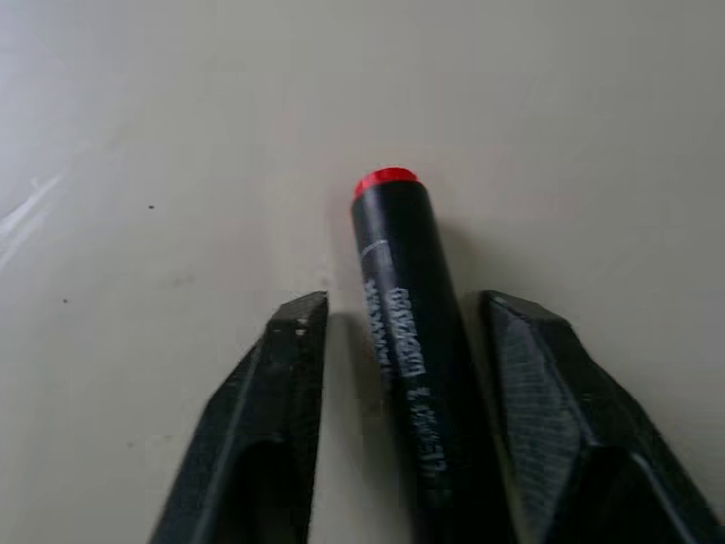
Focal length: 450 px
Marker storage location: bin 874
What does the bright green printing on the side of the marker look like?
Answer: The printing on the side of the marker is white, not bright green.
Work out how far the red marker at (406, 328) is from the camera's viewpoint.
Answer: Close to 91 mm.
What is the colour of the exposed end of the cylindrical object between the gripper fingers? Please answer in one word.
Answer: Red
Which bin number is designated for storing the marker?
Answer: The marker is to be stored in bin 874.
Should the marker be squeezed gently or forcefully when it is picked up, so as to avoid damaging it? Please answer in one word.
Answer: Gently
